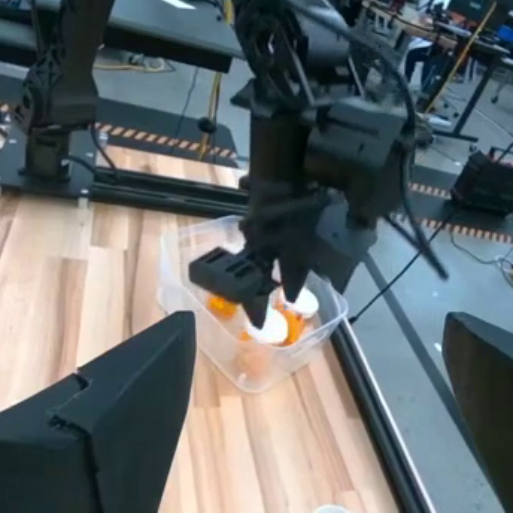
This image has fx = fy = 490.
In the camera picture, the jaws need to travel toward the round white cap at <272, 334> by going down.
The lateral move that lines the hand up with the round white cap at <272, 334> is 19 millimetres left.
